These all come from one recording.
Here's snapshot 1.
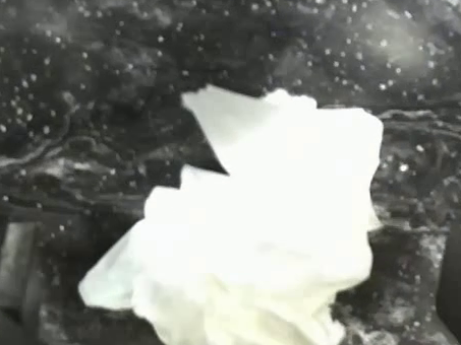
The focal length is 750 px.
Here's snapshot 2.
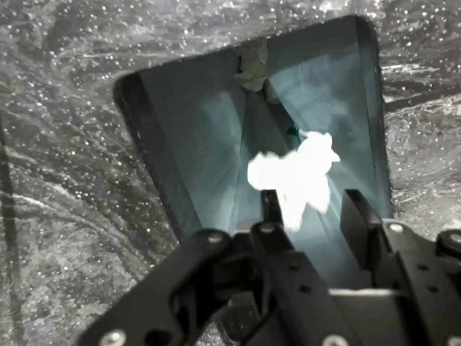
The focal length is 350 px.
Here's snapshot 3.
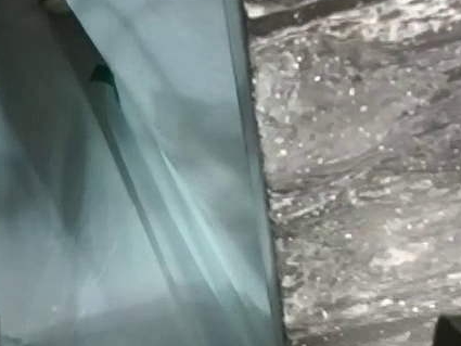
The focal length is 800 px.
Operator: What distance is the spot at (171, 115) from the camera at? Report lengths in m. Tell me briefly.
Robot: The spot at (171, 115) sits about 0.24 m away.
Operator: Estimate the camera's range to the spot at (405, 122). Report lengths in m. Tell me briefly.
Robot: Roughly 0.25 m from the viewpoint.
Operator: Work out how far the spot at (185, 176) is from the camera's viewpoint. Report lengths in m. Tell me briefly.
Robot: I'd say 0.25 m.
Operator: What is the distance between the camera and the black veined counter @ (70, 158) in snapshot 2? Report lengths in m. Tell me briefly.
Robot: The black veined counter @ (70, 158) in snapshot 2 sits about 0.23 m away.
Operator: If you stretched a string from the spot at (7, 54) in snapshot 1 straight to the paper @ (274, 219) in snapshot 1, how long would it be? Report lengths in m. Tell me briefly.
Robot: Close to 0.08 m.
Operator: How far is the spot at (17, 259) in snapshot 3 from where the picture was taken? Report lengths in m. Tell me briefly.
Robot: The depth is 0.25 m.
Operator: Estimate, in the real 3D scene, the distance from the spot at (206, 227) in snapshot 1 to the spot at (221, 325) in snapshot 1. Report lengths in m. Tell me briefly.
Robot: Around 0.02 m, point to point.
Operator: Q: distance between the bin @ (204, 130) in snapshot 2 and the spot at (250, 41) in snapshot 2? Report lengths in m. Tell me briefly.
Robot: Close to 0.06 m.
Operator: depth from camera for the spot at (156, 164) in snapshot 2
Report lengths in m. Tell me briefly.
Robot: Somewhere near 0.22 m.
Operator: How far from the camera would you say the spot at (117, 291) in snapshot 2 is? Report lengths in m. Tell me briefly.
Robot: The spot at (117, 291) in snapshot 2 sits about 0.28 m away.
